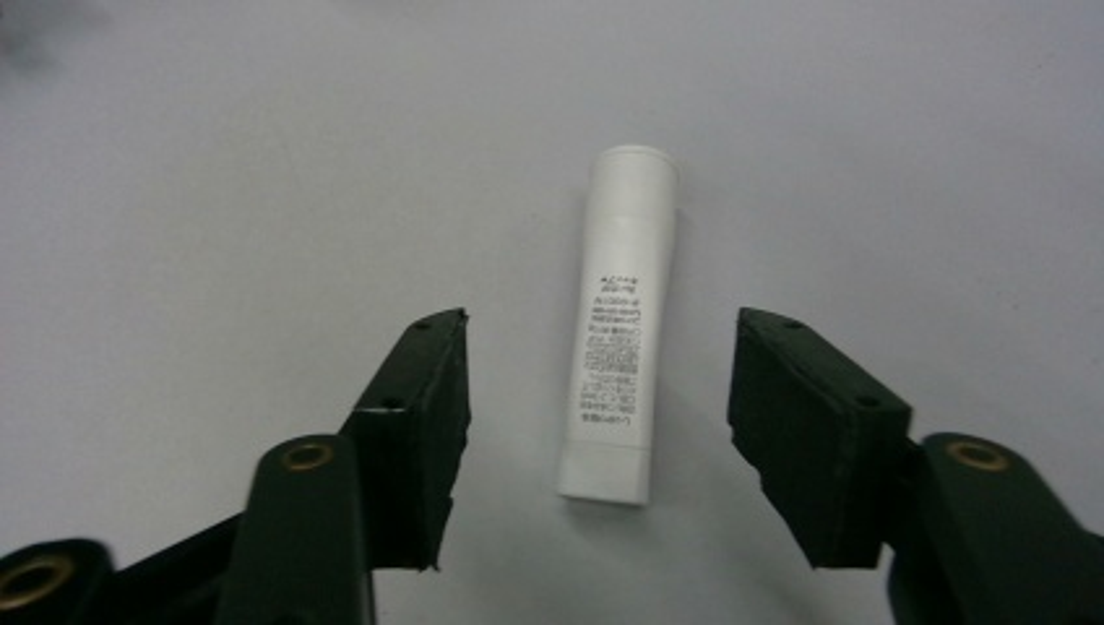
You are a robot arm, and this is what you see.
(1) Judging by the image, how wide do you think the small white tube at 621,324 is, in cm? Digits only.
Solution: 2.0
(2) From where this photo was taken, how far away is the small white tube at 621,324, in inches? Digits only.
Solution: 5.2
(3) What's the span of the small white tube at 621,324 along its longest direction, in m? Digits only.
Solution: 0.087
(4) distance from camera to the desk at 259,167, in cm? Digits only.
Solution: 19.5
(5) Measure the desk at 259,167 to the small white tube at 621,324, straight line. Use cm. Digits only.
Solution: 14.2
